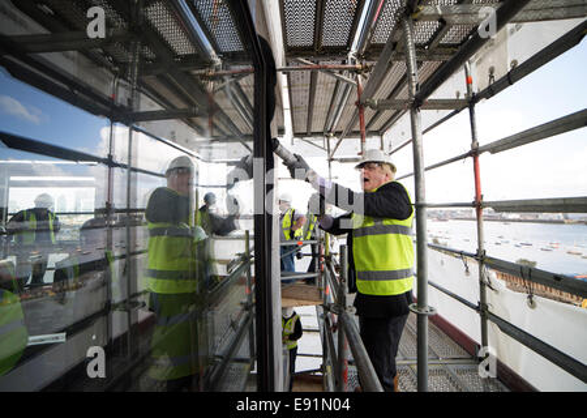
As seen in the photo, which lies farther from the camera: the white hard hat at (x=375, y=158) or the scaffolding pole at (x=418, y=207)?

The white hard hat

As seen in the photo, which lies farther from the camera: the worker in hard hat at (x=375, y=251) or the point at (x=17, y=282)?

The worker in hard hat at (x=375, y=251)

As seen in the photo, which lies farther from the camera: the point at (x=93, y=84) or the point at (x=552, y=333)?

The point at (x=552, y=333)

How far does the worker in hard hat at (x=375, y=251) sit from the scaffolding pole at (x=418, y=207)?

52 cm

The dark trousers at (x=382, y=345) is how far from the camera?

210 cm

